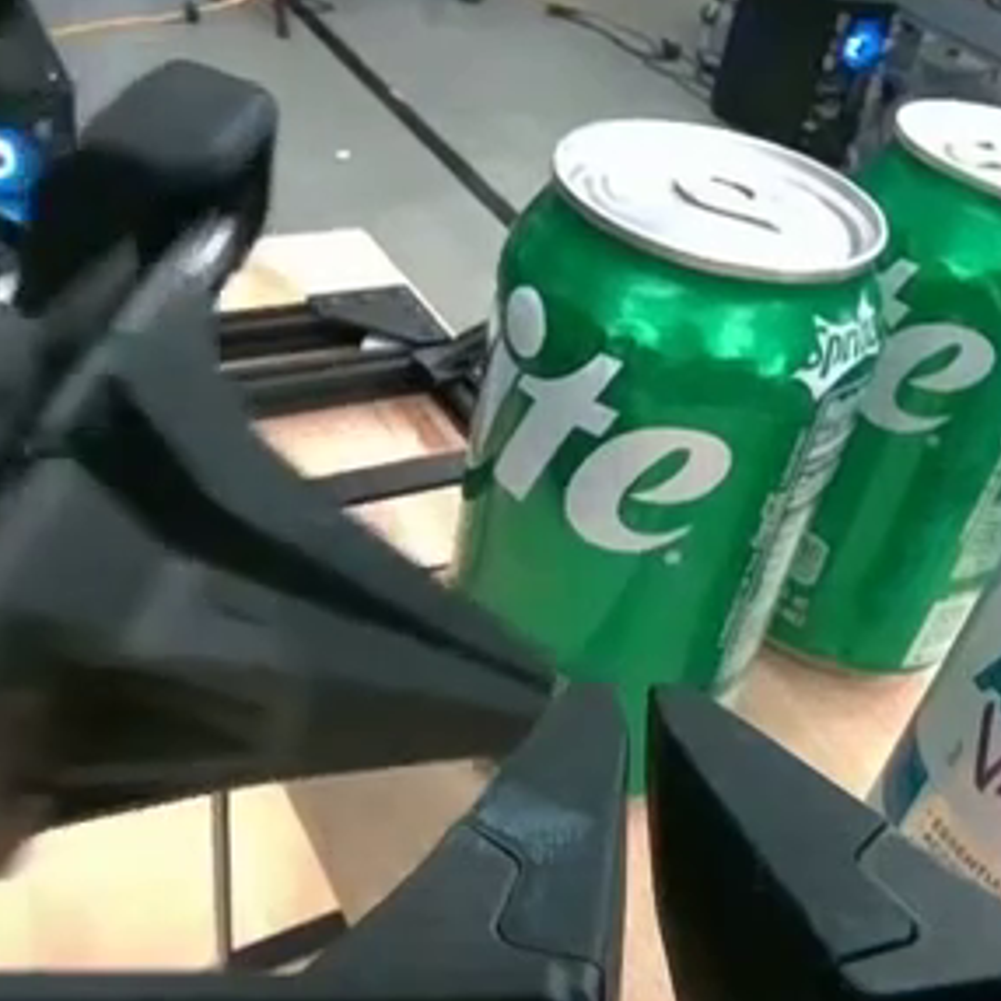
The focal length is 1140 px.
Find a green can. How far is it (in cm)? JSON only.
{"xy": [684, 330], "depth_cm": 17.4}
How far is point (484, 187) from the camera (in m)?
2.786
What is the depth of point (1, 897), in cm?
35.3
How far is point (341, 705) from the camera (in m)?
0.153
